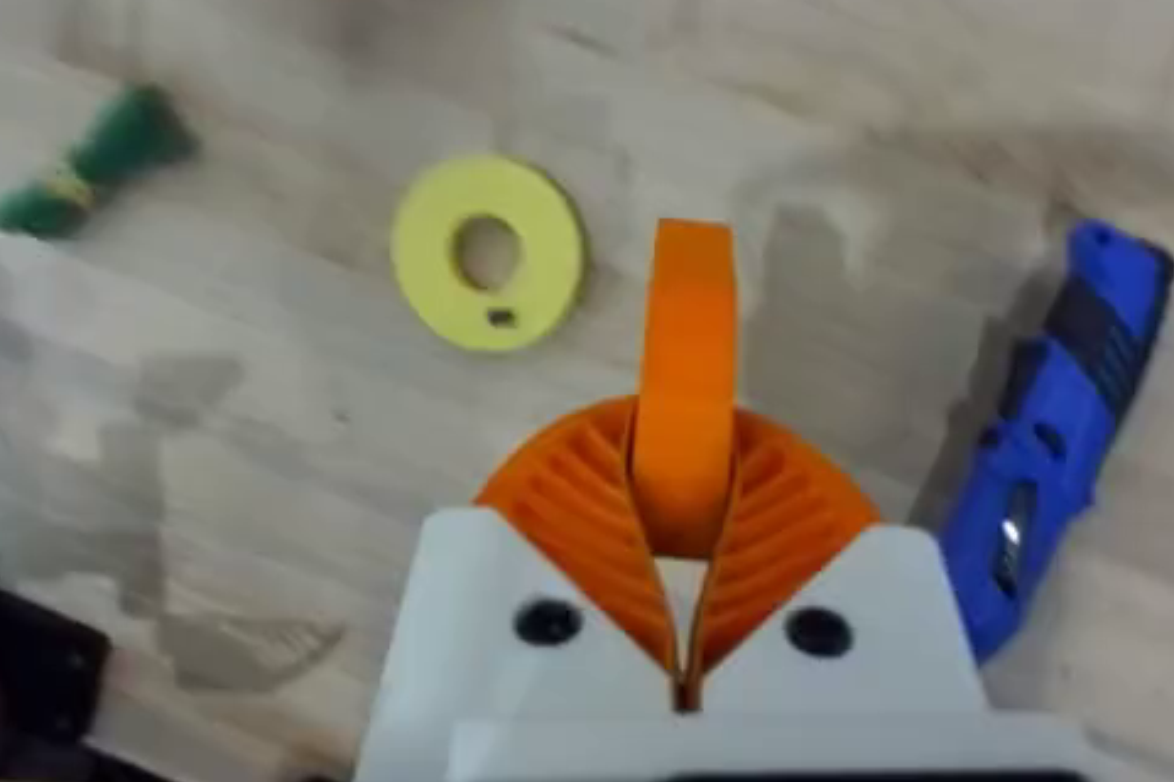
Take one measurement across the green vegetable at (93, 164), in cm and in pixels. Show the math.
Real size ≈ 9.8 cm
Edge pixels: (0, 227), (173, 110)
Apparent size = √((173 − 0)² + (227 − 110)²) = 209 px
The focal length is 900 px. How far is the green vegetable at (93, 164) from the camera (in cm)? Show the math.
Depth = focal length × real size ÷ apparent size = 900 × 9.8 ÷ 209 = 42.2 cm
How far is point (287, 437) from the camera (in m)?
0.464
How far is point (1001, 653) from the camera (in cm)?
43.3
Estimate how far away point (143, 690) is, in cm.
50.3
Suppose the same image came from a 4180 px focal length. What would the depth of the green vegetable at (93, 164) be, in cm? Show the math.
Depth = focal length × real size ÷ apparent size = 4180 × 9.8 ÷ 209 = 196.0 cm
